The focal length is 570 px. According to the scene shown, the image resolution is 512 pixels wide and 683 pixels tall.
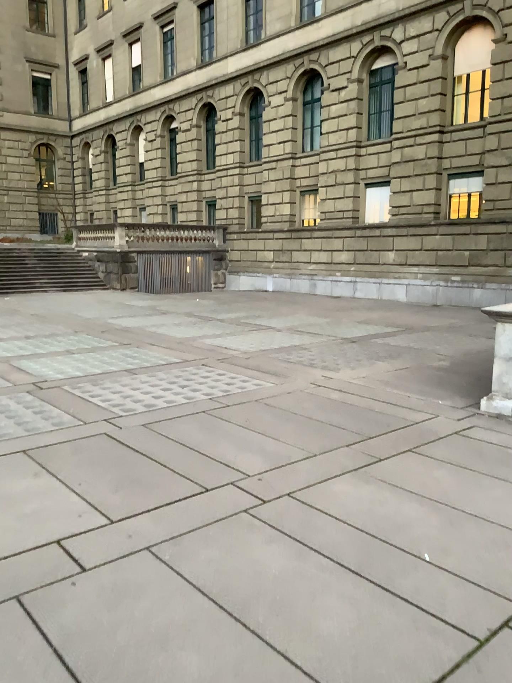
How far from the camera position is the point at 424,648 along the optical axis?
2.47 m

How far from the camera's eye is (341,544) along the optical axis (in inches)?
132

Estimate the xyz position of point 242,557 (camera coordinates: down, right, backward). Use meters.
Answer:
(1.26, -0.07, -3.20)

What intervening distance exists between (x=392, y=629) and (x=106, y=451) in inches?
115

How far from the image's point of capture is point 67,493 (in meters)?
3.99

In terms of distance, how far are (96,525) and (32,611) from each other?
34.3 inches

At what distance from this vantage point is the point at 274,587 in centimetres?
292

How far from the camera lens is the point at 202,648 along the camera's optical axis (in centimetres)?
245

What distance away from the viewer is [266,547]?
332 cm

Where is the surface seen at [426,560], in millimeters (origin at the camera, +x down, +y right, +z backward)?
(1271, 965, -3180)

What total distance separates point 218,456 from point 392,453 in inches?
57.9

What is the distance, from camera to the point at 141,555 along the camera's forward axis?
3213 millimetres

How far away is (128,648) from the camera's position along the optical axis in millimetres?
2447

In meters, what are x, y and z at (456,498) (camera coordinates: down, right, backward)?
(1.15, 1.40, -3.95)

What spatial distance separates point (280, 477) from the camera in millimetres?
4324
